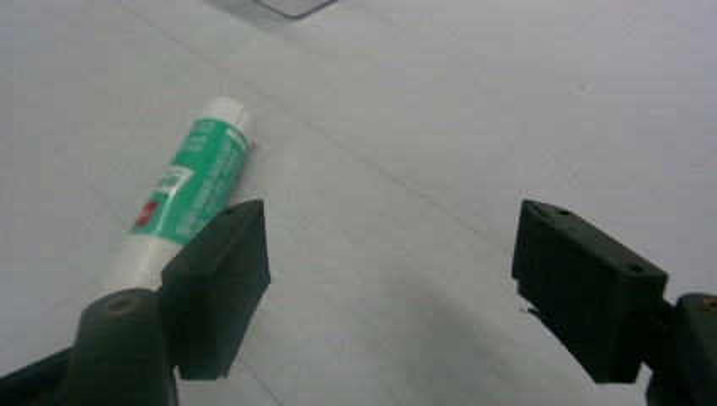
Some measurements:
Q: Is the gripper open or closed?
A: The gripper is open.
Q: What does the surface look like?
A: It is a flat, pale grey-white surface with thin dark lines on it.
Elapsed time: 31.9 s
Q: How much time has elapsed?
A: 31.9 seconds have elapsed.
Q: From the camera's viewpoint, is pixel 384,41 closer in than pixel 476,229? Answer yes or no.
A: No.
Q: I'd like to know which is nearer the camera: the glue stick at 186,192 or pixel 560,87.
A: The glue stick at 186,192.
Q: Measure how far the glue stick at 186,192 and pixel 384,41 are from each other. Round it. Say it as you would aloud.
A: Sixteen centimetres.
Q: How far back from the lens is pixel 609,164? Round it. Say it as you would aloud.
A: Seventeen centimetres.
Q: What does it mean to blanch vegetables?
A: Boil briefly, then cool in ice water
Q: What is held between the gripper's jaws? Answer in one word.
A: Nothing
